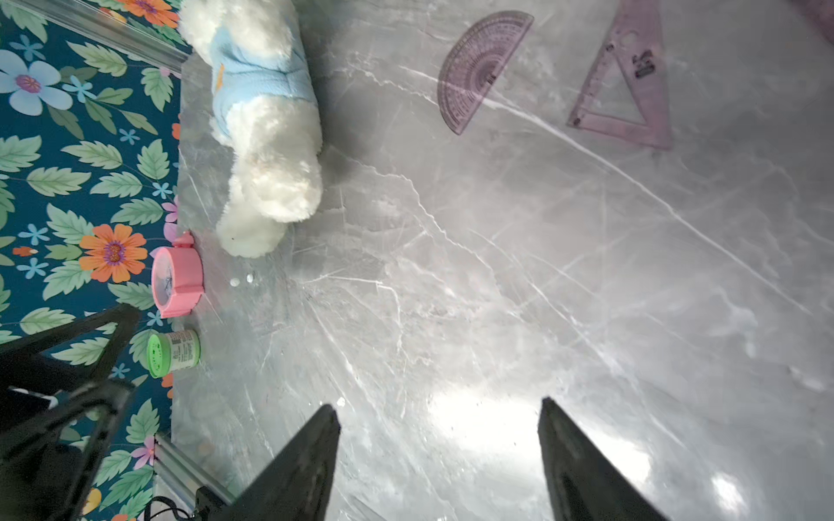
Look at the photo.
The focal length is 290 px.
**Question for the scene: gripper goes 0.1 meters ahead in its facing direction — is the purple protractor near (484, 47) still beyond it? Return JSON.**
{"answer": true}

**is the purple protractor near (484, 47) left of the jaws
Return JSON.**
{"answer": false}

**In which direction and by how much should the end effector translate sideways to align with the ruler near (632, 46) in m? Return JSON. Positive means right.**
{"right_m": 0.135}

**Is the ruler near (632, 46) beyond where the jaws end up after a 0.31 meters advance along their pointing direction? Return JSON.**
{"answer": false}

